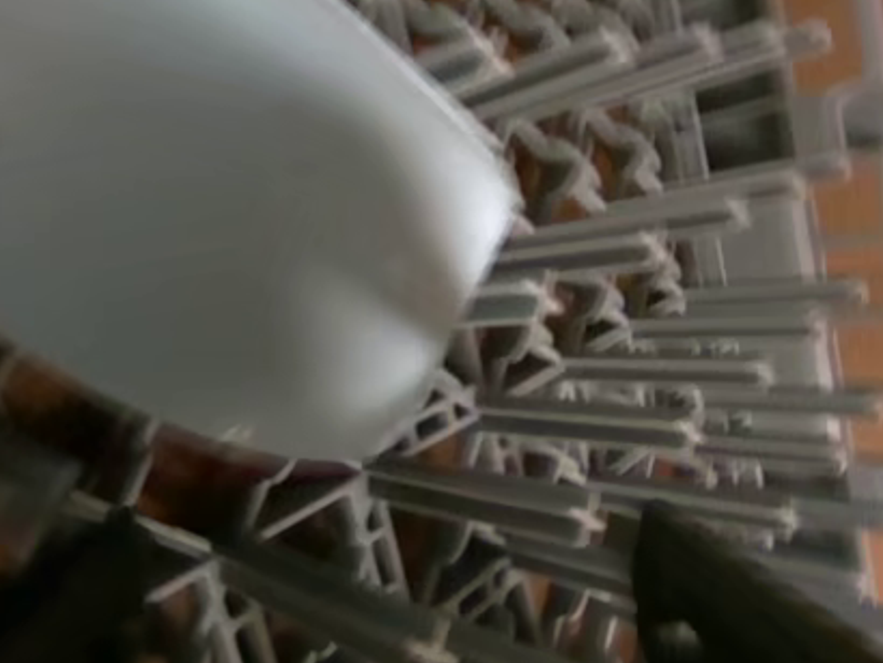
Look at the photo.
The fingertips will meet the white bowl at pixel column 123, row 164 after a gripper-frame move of 3 centimetres left, 5 centimetres up and 1 centimetre forward.
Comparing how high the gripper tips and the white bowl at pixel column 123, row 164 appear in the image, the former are lower.
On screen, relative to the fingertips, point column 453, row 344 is higher.
